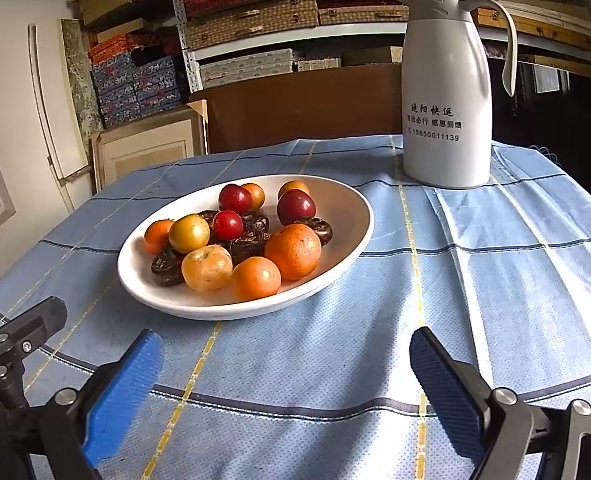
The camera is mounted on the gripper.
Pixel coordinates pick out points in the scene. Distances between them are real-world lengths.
distance from the point at (139, 62) to the point at (529, 182) is roughly 1622 millimetres
The depth of the point at (139, 62) is 1236 millimetres.
From the lens, the point at (529, 182) is about 365 millimetres away.
Looking through the camera, the point at (399, 271) is about 264 millimetres away.
Between the point at (63, 318) and the point at (24, 231), the one that lies farther from the camera is the point at (24, 231).
The segment joining the point at (63, 318) and the point at (161, 0) has a length of 1635 millimetres.
The camera is separated from the point at (161, 0) by 1095 millimetres.
Seen from the camera, the point at (271, 14) lies at a depth of 968 millimetres.
